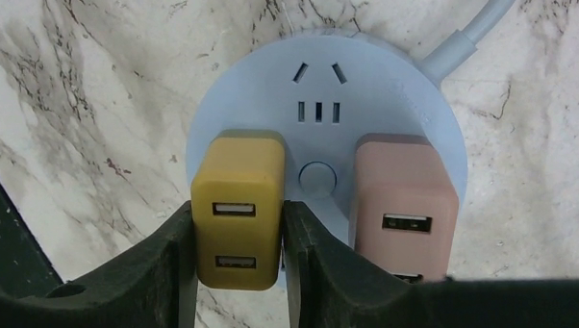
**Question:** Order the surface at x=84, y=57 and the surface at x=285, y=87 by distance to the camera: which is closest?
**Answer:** the surface at x=285, y=87

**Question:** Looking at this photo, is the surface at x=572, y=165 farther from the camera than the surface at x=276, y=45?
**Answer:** yep

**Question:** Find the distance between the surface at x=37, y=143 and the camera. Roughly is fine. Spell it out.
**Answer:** two hundred eleven millimetres

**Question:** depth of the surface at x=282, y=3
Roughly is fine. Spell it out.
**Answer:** one hundred sixty-eight millimetres

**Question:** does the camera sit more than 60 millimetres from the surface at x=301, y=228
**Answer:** yep

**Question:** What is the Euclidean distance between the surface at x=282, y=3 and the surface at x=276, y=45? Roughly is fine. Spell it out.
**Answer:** thirty-eight millimetres

